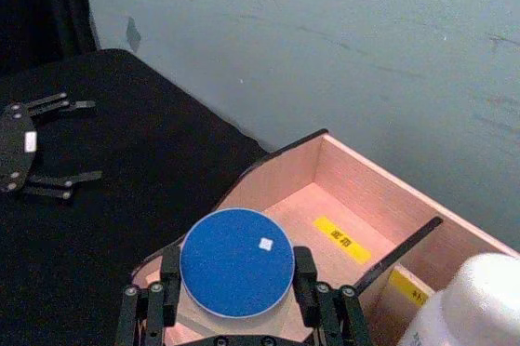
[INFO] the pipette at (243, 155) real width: no pipette in view
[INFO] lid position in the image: (237, 262)
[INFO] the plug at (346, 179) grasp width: can't see any plug
